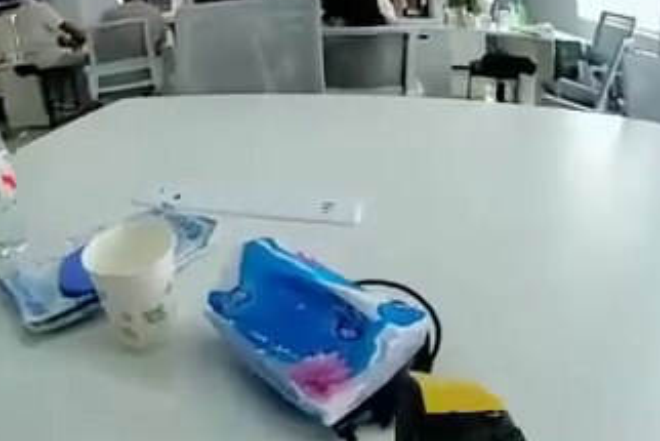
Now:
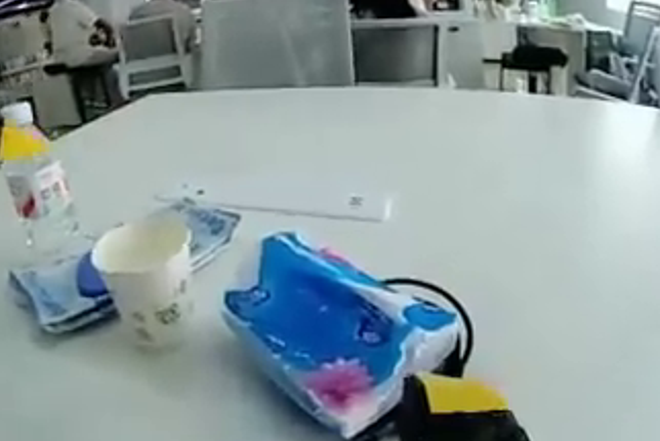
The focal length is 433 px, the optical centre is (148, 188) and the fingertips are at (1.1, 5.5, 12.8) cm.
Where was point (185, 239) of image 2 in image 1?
[171, 243]
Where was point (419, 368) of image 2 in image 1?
[396, 363]
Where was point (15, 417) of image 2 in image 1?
[6, 414]
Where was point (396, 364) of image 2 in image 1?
[372, 356]
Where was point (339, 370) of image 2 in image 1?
[319, 363]
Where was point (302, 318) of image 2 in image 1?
[282, 316]
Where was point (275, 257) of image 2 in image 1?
[255, 260]
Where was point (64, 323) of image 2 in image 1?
[46, 322]
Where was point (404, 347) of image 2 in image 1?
[379, 341]
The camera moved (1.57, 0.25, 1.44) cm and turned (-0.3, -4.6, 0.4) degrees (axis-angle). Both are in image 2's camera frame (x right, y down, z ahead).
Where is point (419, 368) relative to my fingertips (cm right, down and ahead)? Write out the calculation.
In image 1: (396, 363)
Lens distortion: too large to triangulate
Depth ≈ 19.1 cm
Right of the camera ≈ 15.0 cm
Down from the camera ≈ 10.0 cm
From the fingertips = (right, down, depth) − fingertips = (15.0, 10.0, 19.1) − (1.1, 5.5, 12.8) = (13.9, 4.5, 6.3) cm
Between the fingers? no
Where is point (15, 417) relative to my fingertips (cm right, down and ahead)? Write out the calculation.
In image 1: (6, 414)
Lens distortion: large, but it mostly cancels out here
Corrected for the turn = (6, 414) rotated by (0.3, 4.6, -0.4) degrees = (45, 407)
Shift in x = 45 − 15 = 30 px
Pixels from centre = 45 − 148 = -103 px
Depth = (focal length × move right − pixels from centre × move ahead) / shift = (433 × 1.57 − (-103) × 1.44) / 30 = (679.81 − (-148.32)) / 30 = 828.13 / 30 = 27.6 cm
Right of the camera ≈ -9.9 cm
Down from the camera ≈ 16.9 cm
From the fingertips = (right, down, depth) − fingertips = (-9.9, 16.9, 27.6) − (1.1, 5.5, 12.8) = (-11.0, 11.4, 14.8) cm
Between the fingers? no
